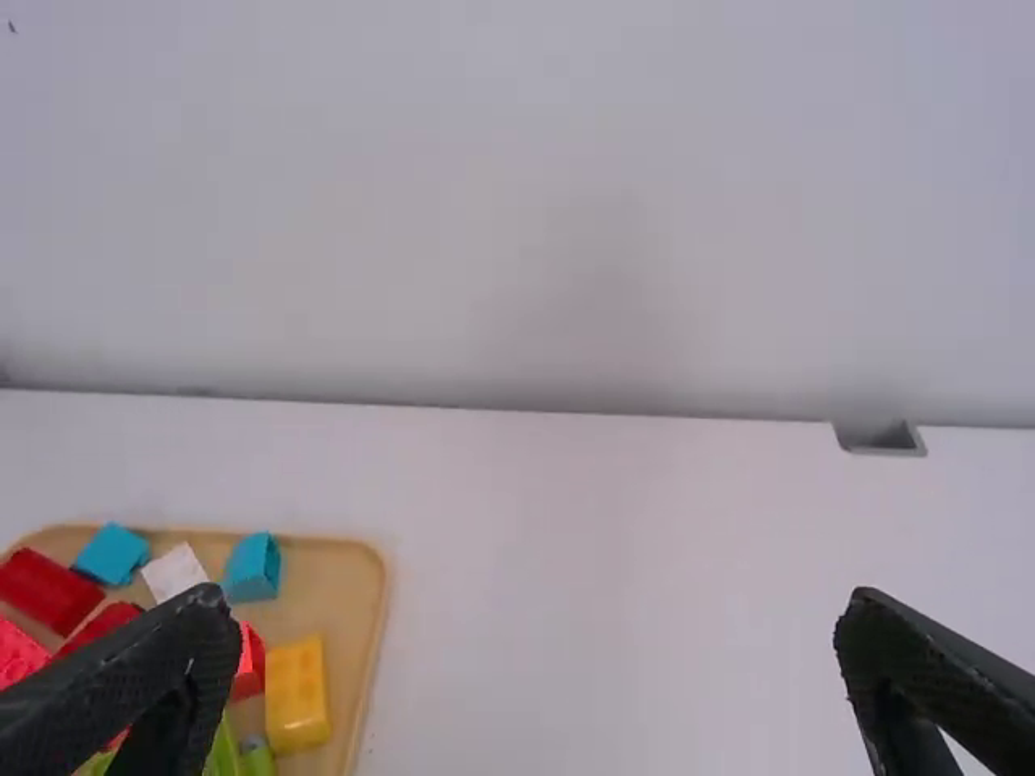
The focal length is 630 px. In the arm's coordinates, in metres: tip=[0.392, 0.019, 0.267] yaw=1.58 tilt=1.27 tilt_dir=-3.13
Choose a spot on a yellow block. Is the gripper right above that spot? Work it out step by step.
Yellow block: pixel (295, 700)
Where the gripper would land: below the image
Offset right in the image ≈ -0.137 m
Offset up in the image ≈ 0.091 m
Image right, in the arm's axes = (cos(yaw), sin(yaw)) = (cos(1.58), sin(1.58)) = (-0.009, 1.000)
Image up, in the arm's axes = (-sin(yaw), cos(yaw)) = (-1.000, -0.009)
Move = offset right · image right + offset up · image up = -0.137 · (-0.009, 1.000) + 0.091 · (-1.000, -0.009) = (-0.090, -0.138) m
Target = tip + move = (0.392, 0.019) + (-0.090, -0.138) = (0.302, -0.119) m
Length of the move = √((-0.090)² + (-0.138)²) = 0.165 m
Lined up (within 0.02 m)? 0.165 ≥ 0.02, so no
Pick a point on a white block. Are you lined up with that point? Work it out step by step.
White block: pixel (172, 573)
Where the gripper would land: below the image
Offset right in the image ≈ -0.240 m
Offset up in the image ≈ 0.172 m
Image right, in the arm's axes = (cos(yaw), sin(yaw)) = (cos(1.58), sin(1.58)) = (-0.009, 1.000)
Image up, in the arm's axes = (-sin(yaw), cos(yaw)) = (-1.000, -0.009)
Move = offset right · image right + offset up · image up = -0.240 · (-0.009, 1.000) + 0.172 · (-1.000, -0.009) = (-0.170, -0.242) m
Target = tip + move = (0.392, 0.019) + (-0.170, -0.242) = (0.222, -0.223) m
Length of the move = √((-0.170)² + (-0.242)²) = 0.296 m
Lined up (within 0.02 m)? 0.296 ≥ 0.02, so no
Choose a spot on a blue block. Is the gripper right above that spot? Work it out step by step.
Blue block: pixel (253, 566)
Where the gripper would land: below the image
Offset right in the image ≈ -0.180 m
Offset up in the image ≈ 0.168 m
Image right, in the arm's axes = (cos(yaw), sin(yaw)) = (cos(1.58), sin(1.58)) = (-0.009, 1.000)
Image up, in the arm's axes = (-sin(yaw), cos(yaw)) = (-1.000, -0.009)
Move = offset right · image right + offset up · image up = -0.180 · (-0.009, 1.000) + 0.168 · (-1.000, -0.009) = (-0.166, -0.182) m
Target = tip + move = (0.392, 0.019) + (-0.166, -0.182) = (0.226, -0.163) m
Length of the move = √((-0.166)² + (-0.182)²) = 0.246 m
Lined up (within 0.02 m)? 0.246 ≥ 0.02, so no
